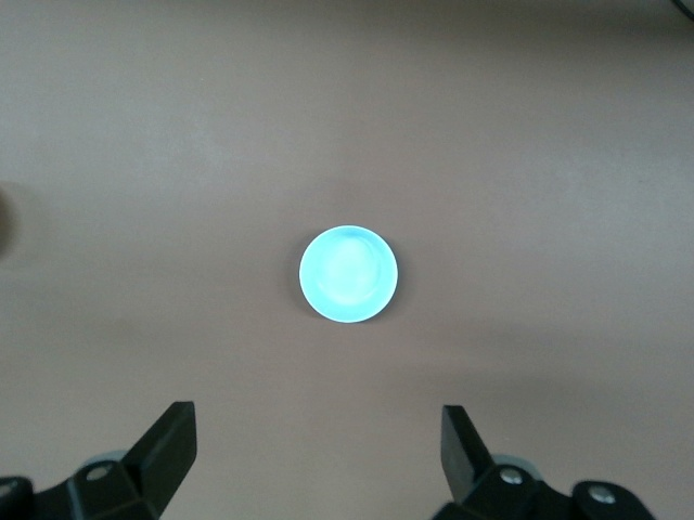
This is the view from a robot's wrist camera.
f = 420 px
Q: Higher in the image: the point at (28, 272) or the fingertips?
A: The point at (28, 272)
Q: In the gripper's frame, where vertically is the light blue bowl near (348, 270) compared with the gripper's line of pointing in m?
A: Up: 0.003 metres
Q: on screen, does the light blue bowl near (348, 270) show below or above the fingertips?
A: Above
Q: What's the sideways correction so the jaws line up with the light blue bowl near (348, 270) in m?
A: Right: 0.013 metres
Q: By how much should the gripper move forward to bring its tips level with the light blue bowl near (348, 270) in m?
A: 0.394 metres
